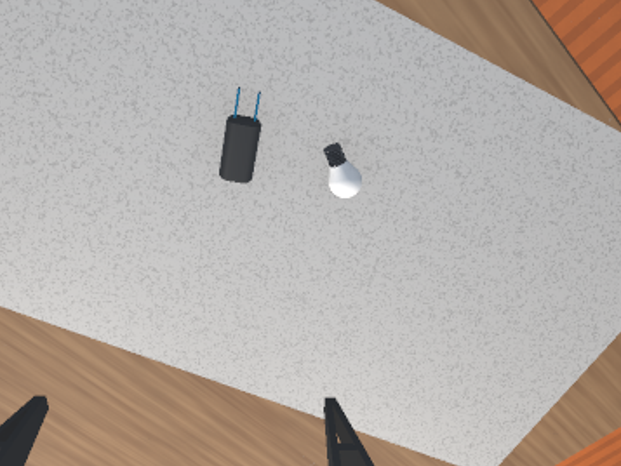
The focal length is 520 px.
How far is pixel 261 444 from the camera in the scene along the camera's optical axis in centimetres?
46.4

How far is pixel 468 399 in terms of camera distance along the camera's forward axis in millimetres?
454

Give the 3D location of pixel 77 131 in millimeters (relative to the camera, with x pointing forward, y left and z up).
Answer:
(330, 152, 66)

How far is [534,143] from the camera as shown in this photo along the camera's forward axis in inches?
14.03

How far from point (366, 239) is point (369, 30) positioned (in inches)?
5.60

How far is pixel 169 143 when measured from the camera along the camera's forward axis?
338mm

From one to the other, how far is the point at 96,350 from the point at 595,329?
39.9cm

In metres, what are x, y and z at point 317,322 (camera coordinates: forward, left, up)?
(0.409, -0.005, -0.070)

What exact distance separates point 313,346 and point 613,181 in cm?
24.7

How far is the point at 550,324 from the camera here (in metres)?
0.42

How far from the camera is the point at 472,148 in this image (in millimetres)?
355

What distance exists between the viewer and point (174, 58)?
0.32m

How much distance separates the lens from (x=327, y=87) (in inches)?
12.99
